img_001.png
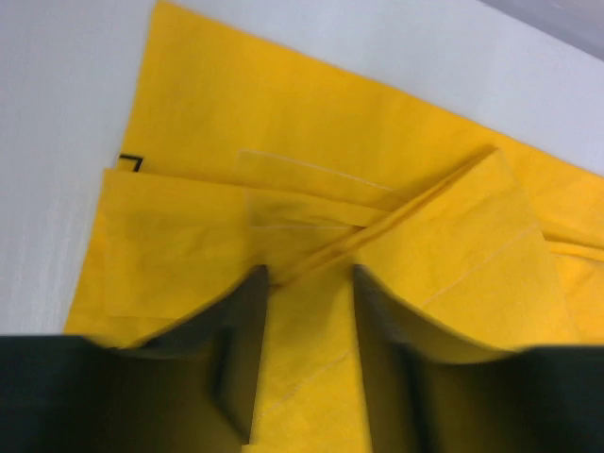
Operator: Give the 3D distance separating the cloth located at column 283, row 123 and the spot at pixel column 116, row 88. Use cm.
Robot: about 5.8 centimetres
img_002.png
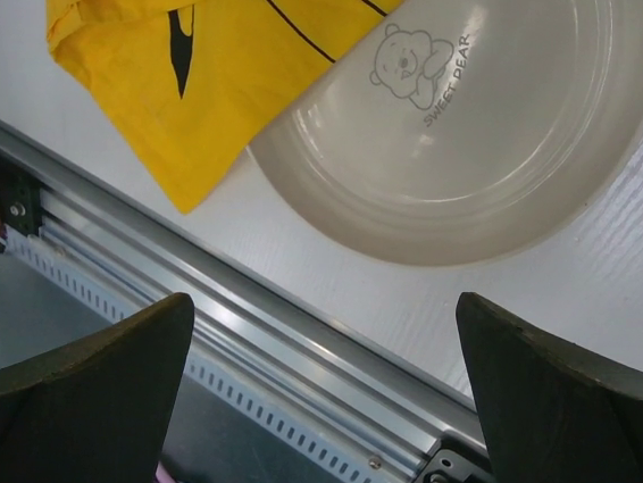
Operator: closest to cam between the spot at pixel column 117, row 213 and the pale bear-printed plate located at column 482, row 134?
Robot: the pale bear-printed plate located at column 482, row 134
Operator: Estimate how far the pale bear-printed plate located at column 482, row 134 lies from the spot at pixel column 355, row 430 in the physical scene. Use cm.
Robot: about 24.9 centimetres
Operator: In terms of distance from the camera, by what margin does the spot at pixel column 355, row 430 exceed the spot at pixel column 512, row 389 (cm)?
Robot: about 24.9 centimetres
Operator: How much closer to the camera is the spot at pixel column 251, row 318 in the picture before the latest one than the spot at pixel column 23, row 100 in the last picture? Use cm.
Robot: 27.2 centimetres
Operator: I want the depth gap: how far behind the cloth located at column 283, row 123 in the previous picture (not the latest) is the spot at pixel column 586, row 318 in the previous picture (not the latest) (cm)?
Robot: about 5.2 centimetres
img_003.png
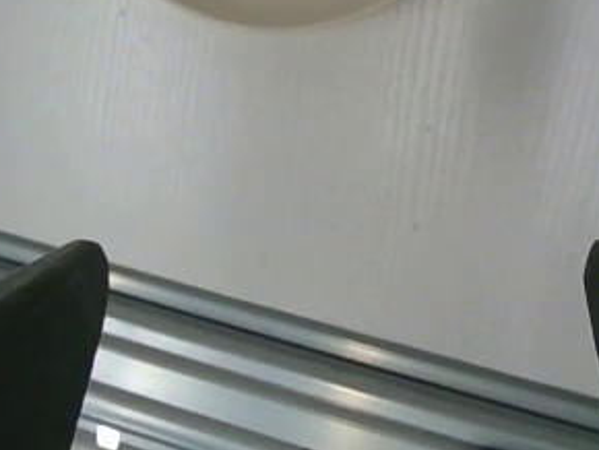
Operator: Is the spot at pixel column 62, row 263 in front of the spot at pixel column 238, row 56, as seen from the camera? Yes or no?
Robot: yes
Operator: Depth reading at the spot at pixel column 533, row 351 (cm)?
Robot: about 36.0 centimetres
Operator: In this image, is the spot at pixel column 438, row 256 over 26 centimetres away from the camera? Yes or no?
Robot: yes
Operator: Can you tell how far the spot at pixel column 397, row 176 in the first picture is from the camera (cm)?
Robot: about 14.7 centimetres
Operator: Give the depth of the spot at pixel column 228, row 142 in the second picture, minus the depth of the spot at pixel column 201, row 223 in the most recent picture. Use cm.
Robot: -13.4 centimetres
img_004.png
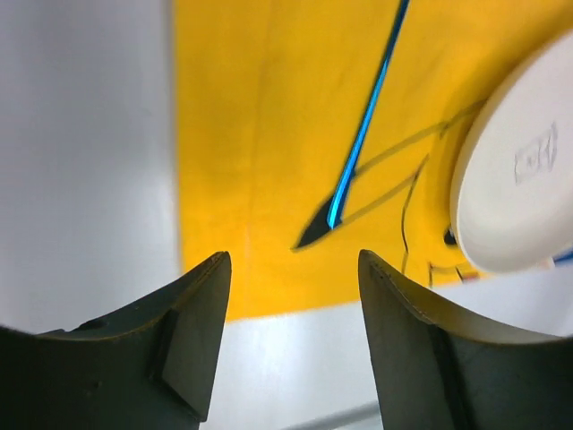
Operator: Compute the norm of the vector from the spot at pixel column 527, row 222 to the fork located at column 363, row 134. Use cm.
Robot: about 19.8 centimetres
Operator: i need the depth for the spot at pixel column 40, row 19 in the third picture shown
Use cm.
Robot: about 38.8 centimetres
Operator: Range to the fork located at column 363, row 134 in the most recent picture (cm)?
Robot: about 22.4 centimetres
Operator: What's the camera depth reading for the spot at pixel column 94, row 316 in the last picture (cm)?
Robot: about 21.5 centimetres
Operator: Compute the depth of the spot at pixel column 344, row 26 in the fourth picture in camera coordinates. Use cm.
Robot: about 19.3 centimetres
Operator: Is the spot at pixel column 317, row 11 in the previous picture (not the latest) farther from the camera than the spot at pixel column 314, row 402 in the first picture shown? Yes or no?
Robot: yes
